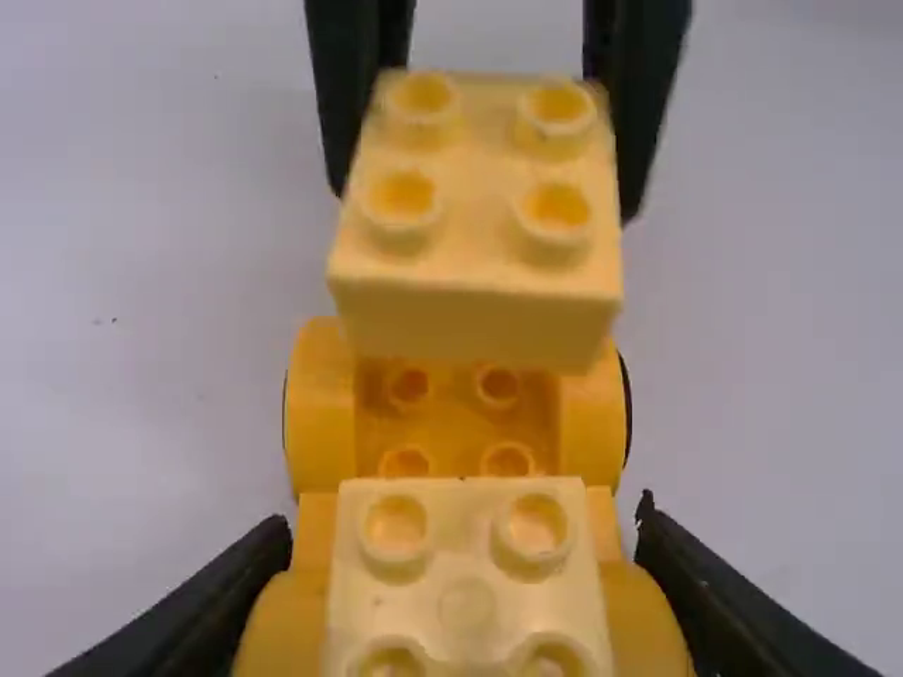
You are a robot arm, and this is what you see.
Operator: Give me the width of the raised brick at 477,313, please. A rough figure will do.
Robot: Maybe 3 centimetres.
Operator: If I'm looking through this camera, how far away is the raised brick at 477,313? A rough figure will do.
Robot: I'd say 6 centimetres.
